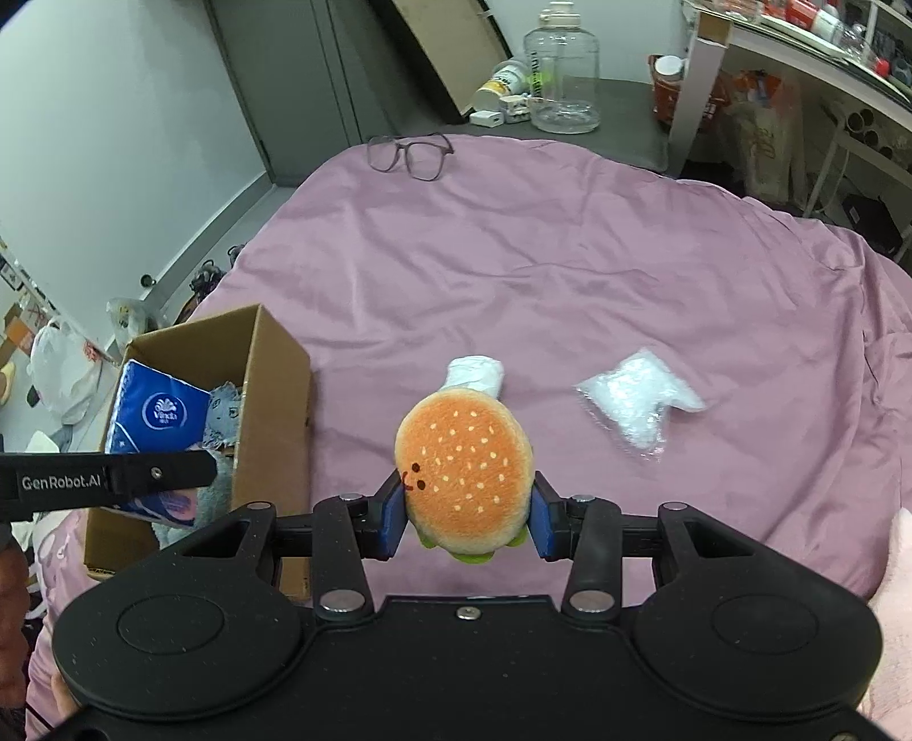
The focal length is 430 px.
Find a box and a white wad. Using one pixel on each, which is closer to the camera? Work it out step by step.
Box: pixel (273, 399), depth ≈ 26.7 cm
White wad: pixel (476, 374), depth ≈ 30.7 cm
Depths: 26.7 < 30.7
Answer: box
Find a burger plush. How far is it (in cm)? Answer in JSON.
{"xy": [464, 462], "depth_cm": 12.1}
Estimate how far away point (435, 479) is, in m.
0.120
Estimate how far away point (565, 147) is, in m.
0.478
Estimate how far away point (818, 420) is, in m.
0.263
